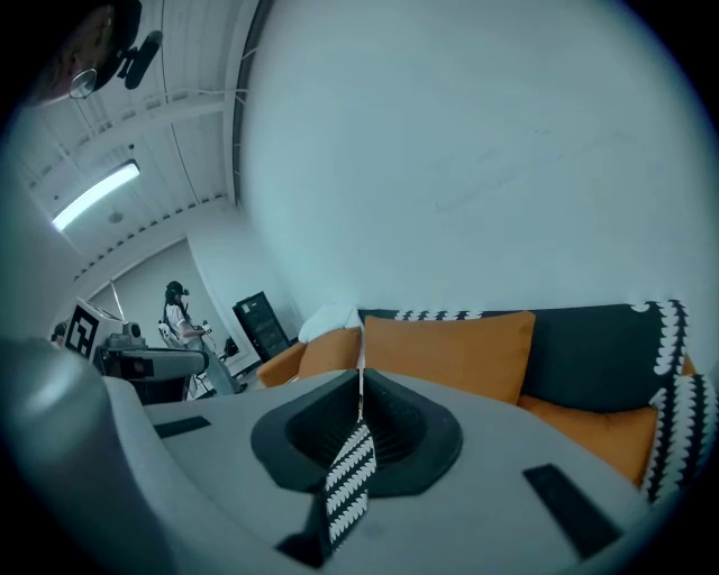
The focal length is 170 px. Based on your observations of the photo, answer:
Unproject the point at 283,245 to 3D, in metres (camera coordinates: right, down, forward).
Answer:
(-0.689, -0.368, 1.412)

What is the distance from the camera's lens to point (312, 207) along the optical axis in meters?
0.785

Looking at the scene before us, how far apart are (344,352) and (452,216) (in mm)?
646

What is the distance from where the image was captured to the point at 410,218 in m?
0.442

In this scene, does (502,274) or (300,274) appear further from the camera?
(300,274)

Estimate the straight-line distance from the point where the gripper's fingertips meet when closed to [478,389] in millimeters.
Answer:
317

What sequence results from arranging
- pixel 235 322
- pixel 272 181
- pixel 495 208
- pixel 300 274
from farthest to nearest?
pixel 235 322, pixel 300 274, pixel 272 181, pixel 495 208

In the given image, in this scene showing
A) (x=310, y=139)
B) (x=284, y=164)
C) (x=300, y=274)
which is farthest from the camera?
(x=300, y=274)

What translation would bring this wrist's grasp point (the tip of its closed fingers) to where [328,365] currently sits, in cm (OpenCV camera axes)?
(-13.7, 29.8, 60.0)

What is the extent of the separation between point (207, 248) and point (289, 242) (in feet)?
6.360

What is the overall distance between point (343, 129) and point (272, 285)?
245.9cm

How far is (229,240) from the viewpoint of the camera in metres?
2.181

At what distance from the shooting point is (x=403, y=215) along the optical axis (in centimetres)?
45.3

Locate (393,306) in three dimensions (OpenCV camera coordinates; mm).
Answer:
(131, 78, 665)

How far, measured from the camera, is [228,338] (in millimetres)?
2197

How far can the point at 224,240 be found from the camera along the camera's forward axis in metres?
2.143

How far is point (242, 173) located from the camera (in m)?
1.607

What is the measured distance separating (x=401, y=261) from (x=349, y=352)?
44.9cm

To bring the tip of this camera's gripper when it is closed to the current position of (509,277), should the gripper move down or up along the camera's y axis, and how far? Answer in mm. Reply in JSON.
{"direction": "up", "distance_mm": 72}

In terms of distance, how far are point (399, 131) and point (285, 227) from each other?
1079mm

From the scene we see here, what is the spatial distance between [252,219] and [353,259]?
2.167m

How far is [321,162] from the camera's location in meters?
0.587

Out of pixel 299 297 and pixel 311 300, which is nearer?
pixel 311 300

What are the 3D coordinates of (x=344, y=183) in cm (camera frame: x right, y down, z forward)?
(-6.1, -37.5, 56.0)

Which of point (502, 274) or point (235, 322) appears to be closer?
point (502, 274)

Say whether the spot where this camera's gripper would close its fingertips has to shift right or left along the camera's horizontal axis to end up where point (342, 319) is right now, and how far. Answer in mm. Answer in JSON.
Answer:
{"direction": "left", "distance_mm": 89}

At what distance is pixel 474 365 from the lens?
281 millimetres
